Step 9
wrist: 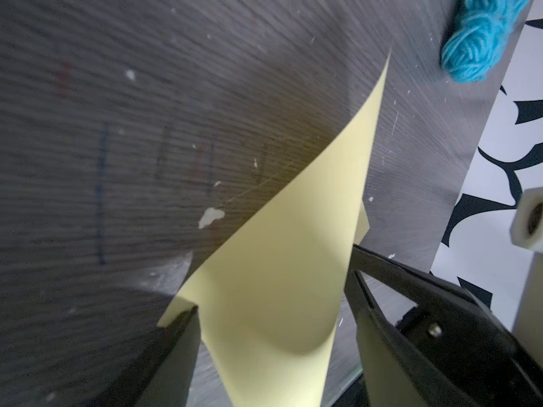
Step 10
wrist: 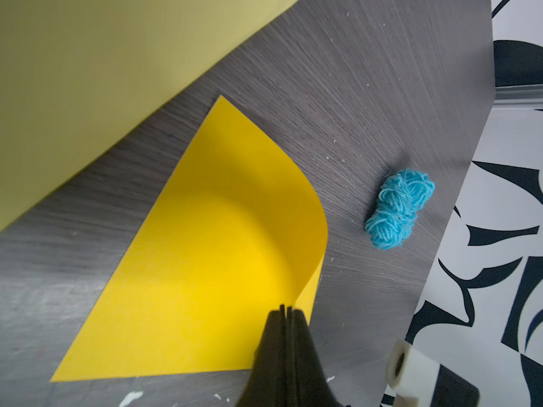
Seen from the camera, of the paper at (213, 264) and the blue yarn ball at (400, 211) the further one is the blue yarn ball.
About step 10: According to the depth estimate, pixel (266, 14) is 4.8 inches from the camera.
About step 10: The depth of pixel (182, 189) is 4.7 inches.
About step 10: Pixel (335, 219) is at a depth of 8.3 inches.
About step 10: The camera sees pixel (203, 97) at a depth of 4.5 inches.
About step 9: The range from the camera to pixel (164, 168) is 2.9 inches.
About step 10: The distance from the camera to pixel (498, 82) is 19.1 inches.
